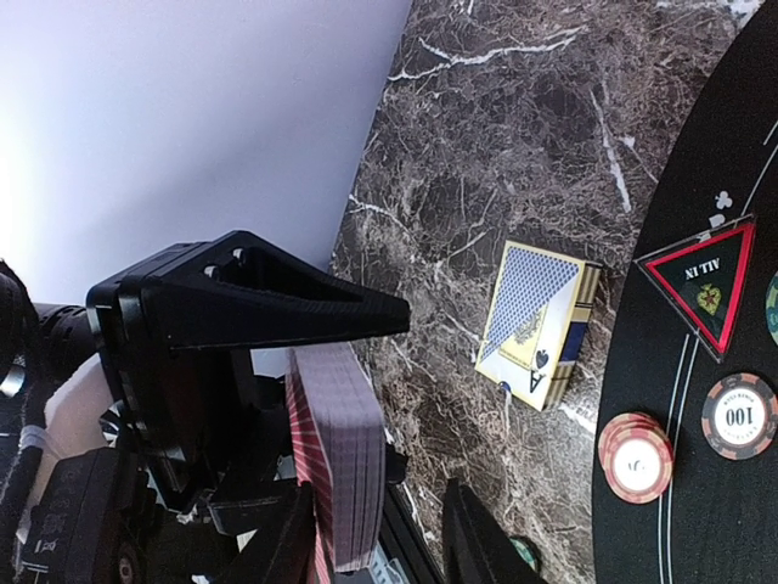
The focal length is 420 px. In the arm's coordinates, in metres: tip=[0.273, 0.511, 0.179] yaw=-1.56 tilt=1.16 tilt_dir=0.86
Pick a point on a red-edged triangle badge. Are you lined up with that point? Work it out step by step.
Red-edged triangle badge: at (698, 273)
Going straight down, the gripper lands at: (379, 504)
Error right in the image ≈ 0.032 m
Error up in the image ≈ 0.072 m
Image right, in the arm's axes = (cos(yaw), sin(yaw)) = (cos(-1.56), sin(-1.56)) = (0.011, -1.000)
Image up, in the arm's axes = (-sin(yaw), cos(yaw)) = (1.000, 0.011)
Move = error right · image right + error up · image up = 0.032 · (0.011, -1.000) + 0.072 · (1.000, 0.011) = (0.072, -0.031) m
New position = tip + move = (0.273, 0.511) + (0.072, -0.031) = (0.345, 0.480) m
Length of the move = √(0.072² + (-0.031)²) = 0.078 m
Lined up (within 0.02 m)? 0.078 ≥ 0.02, so no
